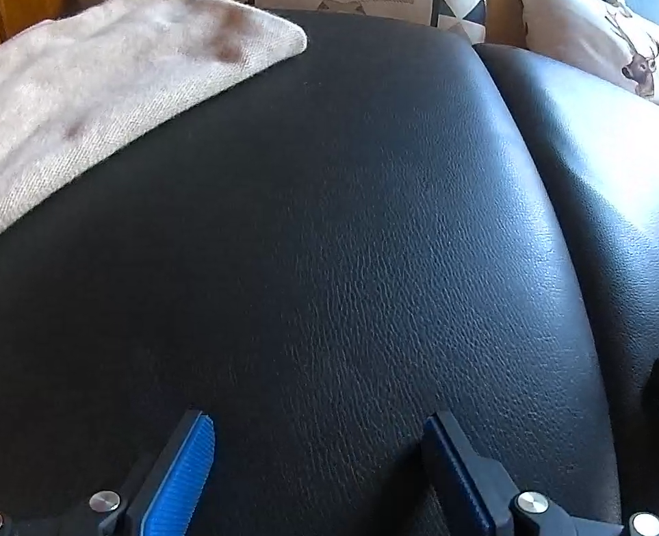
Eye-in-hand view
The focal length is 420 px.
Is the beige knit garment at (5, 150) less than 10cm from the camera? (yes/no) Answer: no
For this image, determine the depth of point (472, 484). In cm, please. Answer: 7.7cm
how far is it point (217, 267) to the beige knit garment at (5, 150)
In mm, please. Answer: 161mm
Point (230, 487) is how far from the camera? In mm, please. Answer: 104mm
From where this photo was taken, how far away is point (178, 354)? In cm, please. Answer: 12.9cm
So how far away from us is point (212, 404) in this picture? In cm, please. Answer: 11.9cm
